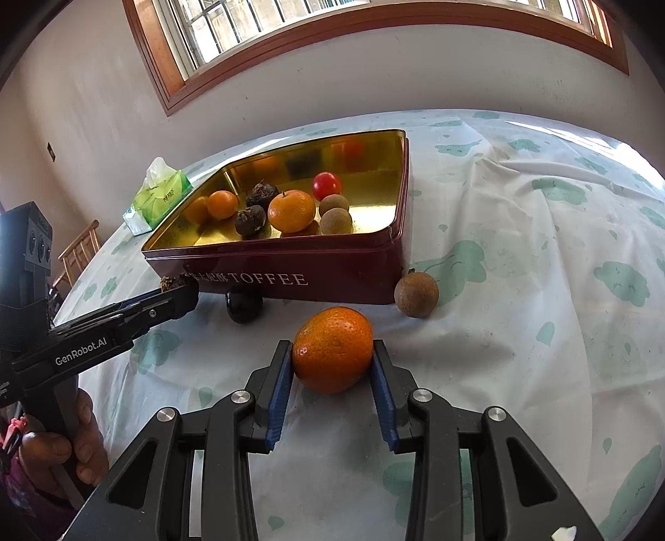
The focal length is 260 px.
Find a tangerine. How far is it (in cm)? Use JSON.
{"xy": [333, 346], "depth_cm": 10.2}
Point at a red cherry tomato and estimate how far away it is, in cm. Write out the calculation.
Location: (326, 183)
Edges: (312, 189), (340, 180)
Apparent span = sqrt((340 - 312)^2 + (189 - 180)^2) = 29 px
Physical span: about 2.7 cm
Depth = focal length * physical span / apparent span = 260 * 2.7 / 29 = 24.2 cm
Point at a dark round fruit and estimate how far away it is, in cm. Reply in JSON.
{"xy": [250, 220], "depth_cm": 23.1}
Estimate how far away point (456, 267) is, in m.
0.14
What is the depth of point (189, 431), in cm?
6.2
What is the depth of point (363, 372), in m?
0.11
